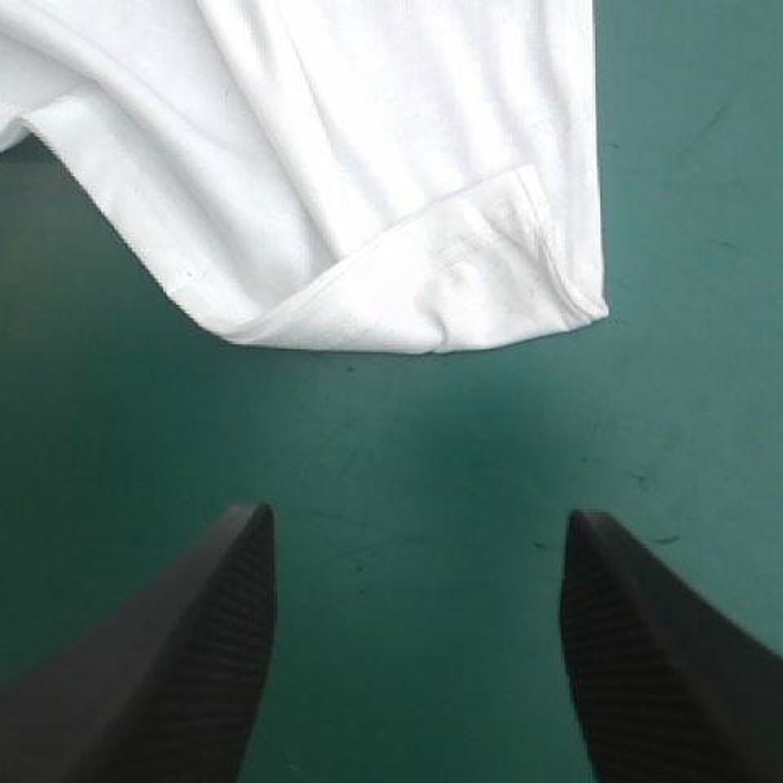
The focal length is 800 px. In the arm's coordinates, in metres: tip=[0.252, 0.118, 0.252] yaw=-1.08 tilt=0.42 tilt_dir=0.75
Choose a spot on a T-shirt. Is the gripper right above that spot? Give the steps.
T-shirt: pixel (343, 175)
Where the gripper would land: (464, 464)
Offset right in the picture ≈ -0.045 m
Offset up in the picture ≈ 0.103 m
Picture right, in the arm's axes = (cos(yaw), sin(yaw)) = (cos(-1.08), sin(-1.08)) = (0.471, -0.882)
Picture up, in the arm's axes = (-sin(yaw), cos(yaw)) = (0.882, 0.471)
Move = offset right × picture right + offset up × picture up = -0.045 × (0.471, -0.882) + 0.103 × (0.882, 0.471) = (0.070, 0.088) m
New position = tip + move = (0.252, 0.118) + (0.070, 0.088) = (0.322, 0.206) m
Length of the move = √(0.070² + 0.088²) = 0.112 m
Lined up (within 0.02 m)? 0.112 ≥ 0.02, so no
